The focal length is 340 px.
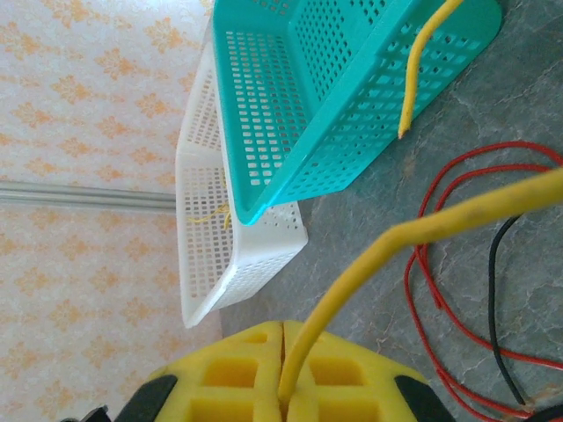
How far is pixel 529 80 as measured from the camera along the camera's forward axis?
0.200m

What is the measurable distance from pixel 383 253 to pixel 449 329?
23.0 centimetres

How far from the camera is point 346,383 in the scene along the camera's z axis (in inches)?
2.85

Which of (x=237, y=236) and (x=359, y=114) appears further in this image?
(x=237, y=236)

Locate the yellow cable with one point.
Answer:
(422, 224)

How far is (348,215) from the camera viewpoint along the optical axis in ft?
1.130

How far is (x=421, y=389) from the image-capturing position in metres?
0.060

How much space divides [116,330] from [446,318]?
647 millimetres

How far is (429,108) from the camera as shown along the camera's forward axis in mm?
263

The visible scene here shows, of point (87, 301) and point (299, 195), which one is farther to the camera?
point (87, 301)

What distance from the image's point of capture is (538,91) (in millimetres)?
196

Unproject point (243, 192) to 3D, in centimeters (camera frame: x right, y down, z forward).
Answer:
(-4.0, -1.4, 32.7)

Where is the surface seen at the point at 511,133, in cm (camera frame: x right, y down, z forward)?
(13.8, -4.6, 20.8)

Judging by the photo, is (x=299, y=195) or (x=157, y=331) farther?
(x=157, y=331)

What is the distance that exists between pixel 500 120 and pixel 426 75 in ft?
0.177

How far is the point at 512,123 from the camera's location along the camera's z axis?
20.7 cm

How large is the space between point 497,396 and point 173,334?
64.4 cm

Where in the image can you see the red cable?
(427,271)

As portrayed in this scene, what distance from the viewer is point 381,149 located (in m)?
0.293
